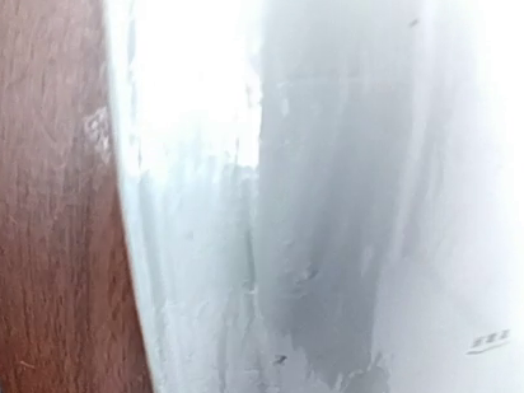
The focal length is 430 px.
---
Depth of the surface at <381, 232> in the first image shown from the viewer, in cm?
8.2 cm
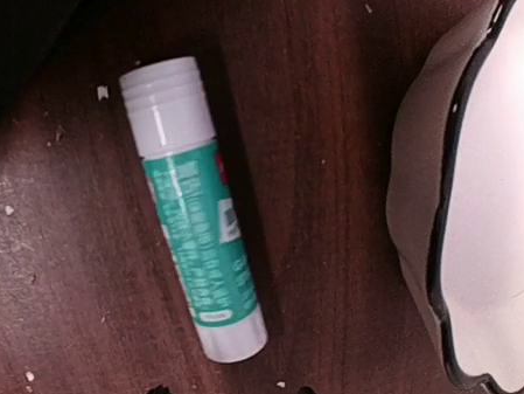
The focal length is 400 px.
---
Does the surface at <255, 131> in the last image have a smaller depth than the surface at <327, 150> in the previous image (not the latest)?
no
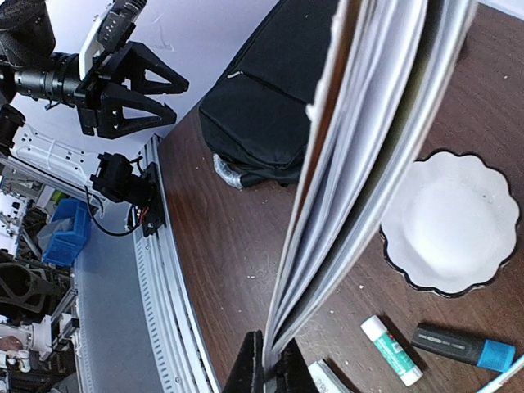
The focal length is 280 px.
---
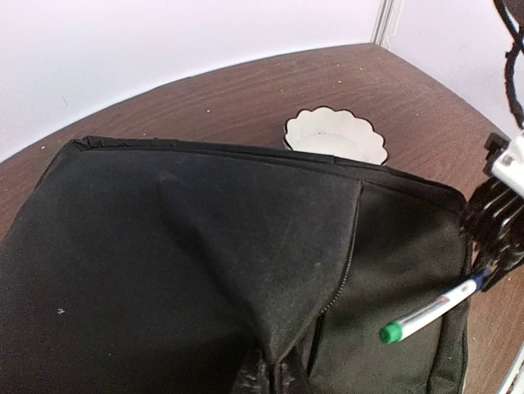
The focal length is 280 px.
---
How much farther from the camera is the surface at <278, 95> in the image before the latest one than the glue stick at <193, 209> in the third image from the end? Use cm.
30.6 cm
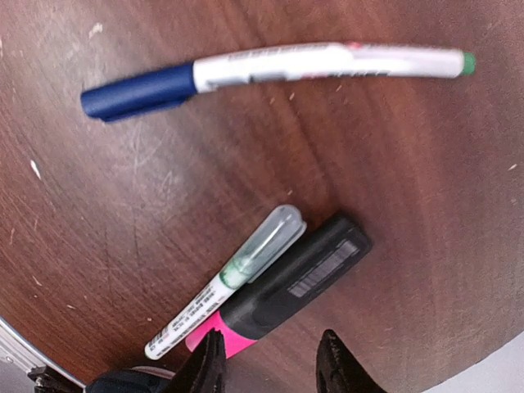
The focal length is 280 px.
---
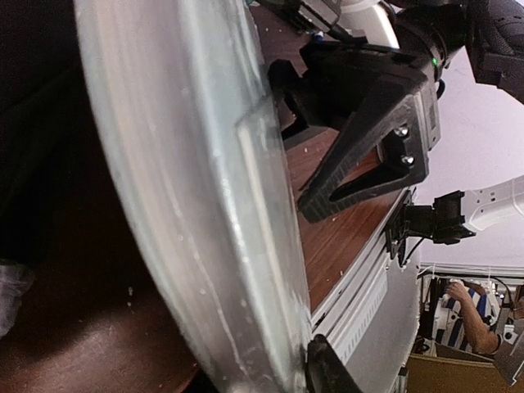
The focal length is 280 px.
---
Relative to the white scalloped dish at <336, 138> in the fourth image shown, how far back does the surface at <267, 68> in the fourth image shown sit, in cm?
16.4 cm
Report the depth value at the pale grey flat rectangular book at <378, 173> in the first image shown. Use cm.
7.8 cm
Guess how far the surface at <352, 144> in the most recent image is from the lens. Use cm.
11.7 cm
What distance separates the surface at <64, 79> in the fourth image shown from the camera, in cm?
36.3 cm
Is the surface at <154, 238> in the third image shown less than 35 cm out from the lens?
no
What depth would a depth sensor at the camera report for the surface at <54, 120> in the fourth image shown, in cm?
39.8 cm
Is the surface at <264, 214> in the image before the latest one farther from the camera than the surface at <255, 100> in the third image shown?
no
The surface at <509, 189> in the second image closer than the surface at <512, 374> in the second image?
no
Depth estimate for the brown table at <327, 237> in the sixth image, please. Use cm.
28.7 cm
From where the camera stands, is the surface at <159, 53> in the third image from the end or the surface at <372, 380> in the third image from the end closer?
the surface at <372, 380> in the third image from the end
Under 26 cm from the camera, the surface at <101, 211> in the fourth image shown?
yes
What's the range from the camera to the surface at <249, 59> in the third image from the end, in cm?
56.2 cm
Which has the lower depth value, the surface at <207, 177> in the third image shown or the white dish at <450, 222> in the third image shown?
the white dish at <450, 222> in the third image shown
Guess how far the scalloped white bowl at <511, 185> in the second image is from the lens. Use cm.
12.8 cm
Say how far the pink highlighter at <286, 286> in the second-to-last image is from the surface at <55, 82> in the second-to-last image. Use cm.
12.7 cm
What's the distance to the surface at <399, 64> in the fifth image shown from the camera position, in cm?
7.9 cm
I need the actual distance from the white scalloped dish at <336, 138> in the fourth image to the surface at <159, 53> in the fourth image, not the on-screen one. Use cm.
37.0 cm
